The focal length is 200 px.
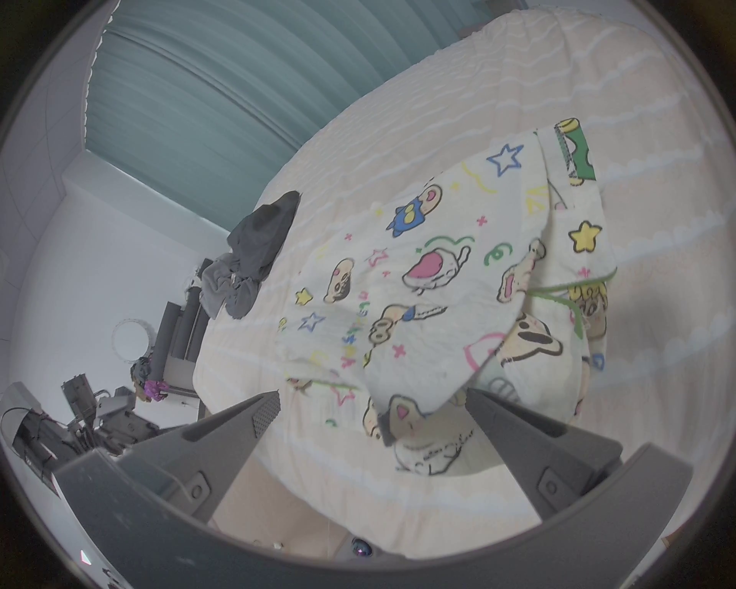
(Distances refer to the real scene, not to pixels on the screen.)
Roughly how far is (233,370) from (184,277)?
247.1 cm

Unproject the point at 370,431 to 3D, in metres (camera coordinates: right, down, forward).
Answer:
(0.002, 0.111, 0.143)

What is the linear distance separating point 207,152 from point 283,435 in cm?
222.7

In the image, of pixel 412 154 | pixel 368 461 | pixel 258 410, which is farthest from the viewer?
pixel 412 154

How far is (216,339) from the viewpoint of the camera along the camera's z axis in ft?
2.00

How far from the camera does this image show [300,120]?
113.7cm

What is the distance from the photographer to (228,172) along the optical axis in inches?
58.23

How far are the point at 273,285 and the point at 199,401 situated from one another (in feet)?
8.40

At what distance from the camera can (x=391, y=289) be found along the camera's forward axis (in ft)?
0.57

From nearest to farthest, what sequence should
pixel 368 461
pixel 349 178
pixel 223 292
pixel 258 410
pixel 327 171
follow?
pixel 258 410 → pixel 368 461 → pixel 349 178 → pixel 327 171 → pixel 223 292

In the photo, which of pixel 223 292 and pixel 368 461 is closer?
pixel 368 461

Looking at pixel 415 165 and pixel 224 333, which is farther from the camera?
pixel 224 333

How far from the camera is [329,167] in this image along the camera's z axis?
0.49 metres

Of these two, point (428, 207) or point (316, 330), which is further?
point (316, 330)

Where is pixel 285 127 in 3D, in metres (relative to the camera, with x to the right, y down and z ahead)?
(-0.625, -1.270, 1.160)

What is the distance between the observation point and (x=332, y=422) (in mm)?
159

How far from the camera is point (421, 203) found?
0.16m

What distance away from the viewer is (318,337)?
0.555 ft

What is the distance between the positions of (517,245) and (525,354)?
0.07 metres

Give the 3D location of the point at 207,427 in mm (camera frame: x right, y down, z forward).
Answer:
(-52, 43, 46)

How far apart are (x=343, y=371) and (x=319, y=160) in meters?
0.72

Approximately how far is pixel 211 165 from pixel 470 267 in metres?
2.32

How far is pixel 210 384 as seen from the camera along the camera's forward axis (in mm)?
502
